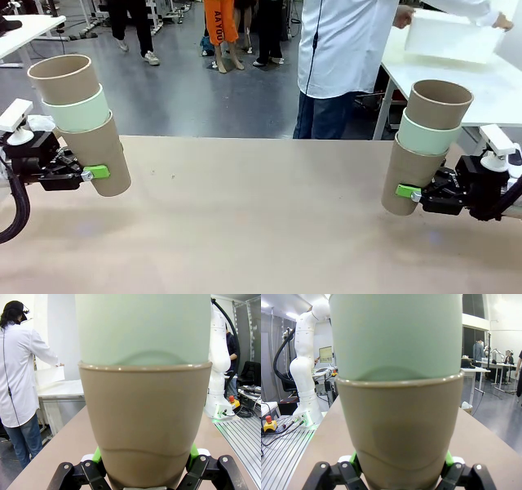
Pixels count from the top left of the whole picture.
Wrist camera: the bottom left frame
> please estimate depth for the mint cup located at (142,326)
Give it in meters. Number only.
0.053
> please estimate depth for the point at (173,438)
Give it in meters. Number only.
0.071
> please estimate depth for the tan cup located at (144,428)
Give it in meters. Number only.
0.066
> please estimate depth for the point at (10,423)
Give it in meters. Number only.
0.769
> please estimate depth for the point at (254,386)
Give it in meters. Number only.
1.005
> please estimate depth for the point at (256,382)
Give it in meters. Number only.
2.085
